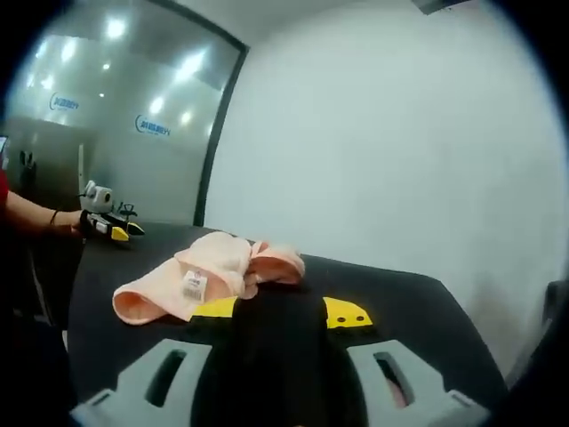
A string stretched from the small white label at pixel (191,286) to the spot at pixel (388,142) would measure 69.4 cm.
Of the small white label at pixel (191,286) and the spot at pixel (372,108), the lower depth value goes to the small white label at pixel (191,286).
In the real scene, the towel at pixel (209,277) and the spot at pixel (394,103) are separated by 78.7 cm, point to point.
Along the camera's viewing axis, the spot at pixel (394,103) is 53.5 cm out.
